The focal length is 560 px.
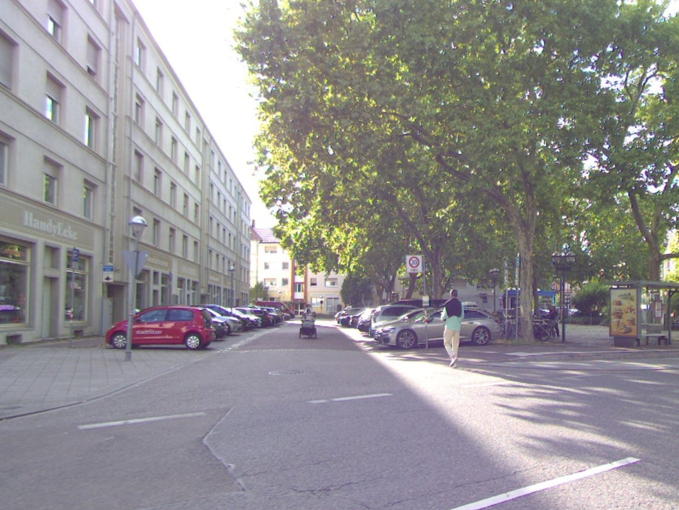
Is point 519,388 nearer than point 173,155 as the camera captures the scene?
Yes

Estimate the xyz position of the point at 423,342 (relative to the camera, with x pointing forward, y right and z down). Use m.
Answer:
(19.19, 2.92, 2.89)

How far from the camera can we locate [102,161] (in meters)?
27.9

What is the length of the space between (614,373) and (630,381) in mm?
1405

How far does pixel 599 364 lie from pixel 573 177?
19.0m

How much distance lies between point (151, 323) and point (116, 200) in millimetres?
12181

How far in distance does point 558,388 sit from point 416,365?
3.98 metres

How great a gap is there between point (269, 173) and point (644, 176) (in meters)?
21.8

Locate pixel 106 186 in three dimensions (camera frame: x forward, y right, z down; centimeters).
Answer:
(2946, -1130, -316)

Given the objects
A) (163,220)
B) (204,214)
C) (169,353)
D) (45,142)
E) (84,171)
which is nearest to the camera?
(169,353)

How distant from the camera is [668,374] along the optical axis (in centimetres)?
1101

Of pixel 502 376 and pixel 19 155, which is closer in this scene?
pixel 502 376

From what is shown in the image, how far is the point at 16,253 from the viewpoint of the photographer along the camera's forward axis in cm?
2143

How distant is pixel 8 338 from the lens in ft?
65.2

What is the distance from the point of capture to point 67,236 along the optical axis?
24262mm

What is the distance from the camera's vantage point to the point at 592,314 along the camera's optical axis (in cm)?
4686

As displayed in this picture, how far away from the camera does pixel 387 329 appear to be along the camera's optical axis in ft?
65.4

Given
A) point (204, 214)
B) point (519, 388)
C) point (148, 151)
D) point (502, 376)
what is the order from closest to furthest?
1. point (519, 388)
2. point (502, 376)
3. point (148, 151)
4. point (204, 214)

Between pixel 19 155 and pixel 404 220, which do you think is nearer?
pixel 19 155

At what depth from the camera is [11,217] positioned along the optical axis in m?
19.9

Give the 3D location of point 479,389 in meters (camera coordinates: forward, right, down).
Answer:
(8.94, 2.30, 2.11)

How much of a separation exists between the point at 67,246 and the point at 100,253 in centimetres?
309

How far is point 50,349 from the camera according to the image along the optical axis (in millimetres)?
16944
